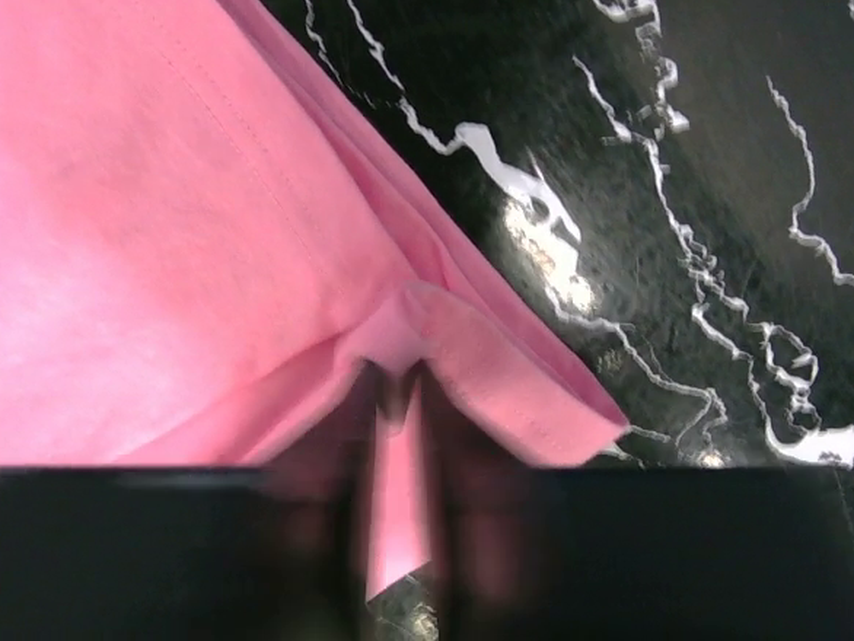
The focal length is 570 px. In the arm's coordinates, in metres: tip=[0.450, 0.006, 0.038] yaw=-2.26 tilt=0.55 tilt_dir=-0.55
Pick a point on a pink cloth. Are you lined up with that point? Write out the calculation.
Pink cloth: at (179, 233)
Going straight down, the gripper lands at: (398, 366)
Gap right in the picture ≈ -0.063 m
Gap up in the picture ≈ 0.032 m
Picture right, in the arm's axes = (cos(yaw), sin(yaw)) = (cos(-2.26), sin(-2.26)) = (-0.636, -0.772)
Picture up, in the arm's axes = (-sin(yaw), cos(yaw)) = (0.772, -0.636)
Move = gap right × picture right + gap up × picture up = -0.063 × (-0.636, -0.772) + 0.032 × (0.772, -0.636) = (0.065, 0.028) m
Target = tip + move = (0.450, 0.006) + (0.065, 0.028) = (0.515, 0.034) m
Distance to move = √(0.065² + 0.028²) = 0.071 m
Lined up (within 0.02 m)? 0.071 ≥ 0.02, so no
